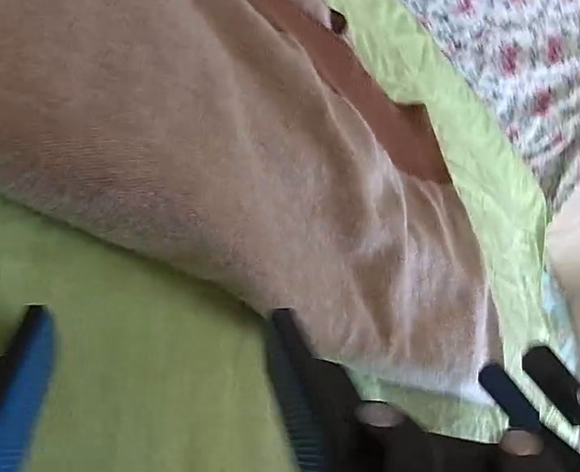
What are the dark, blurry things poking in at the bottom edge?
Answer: Gripper fingers
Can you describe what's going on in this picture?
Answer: A tan, soft-looking knit garment with a darker brown band is spread out on a green cloth. A white fabric with a pink floral pattern shows at the upper right. Dark, blurry gripper fingers reach in along the bottom edge.
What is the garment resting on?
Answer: A green cloth
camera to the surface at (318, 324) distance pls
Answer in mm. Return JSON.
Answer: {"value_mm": 207}
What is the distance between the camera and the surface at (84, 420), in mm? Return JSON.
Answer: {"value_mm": 111}
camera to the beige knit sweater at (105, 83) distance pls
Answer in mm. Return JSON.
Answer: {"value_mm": 144}
